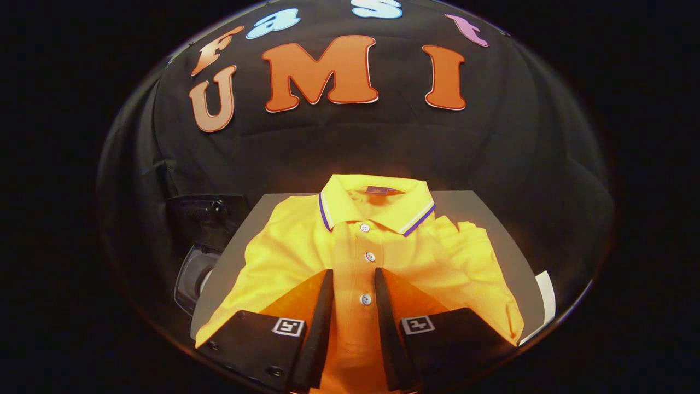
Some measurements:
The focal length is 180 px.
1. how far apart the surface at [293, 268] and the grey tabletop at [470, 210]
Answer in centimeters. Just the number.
28.2
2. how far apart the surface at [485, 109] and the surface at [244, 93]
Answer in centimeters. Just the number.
90.4
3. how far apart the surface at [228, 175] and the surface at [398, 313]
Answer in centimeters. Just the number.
89.4
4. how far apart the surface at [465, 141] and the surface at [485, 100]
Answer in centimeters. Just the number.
22.8
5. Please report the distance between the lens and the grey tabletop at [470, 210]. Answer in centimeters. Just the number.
26.0
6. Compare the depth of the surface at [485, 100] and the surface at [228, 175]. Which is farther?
surface at [228, 175]
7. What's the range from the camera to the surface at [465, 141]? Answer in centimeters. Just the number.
55.1
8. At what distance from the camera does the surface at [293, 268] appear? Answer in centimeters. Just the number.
15.2
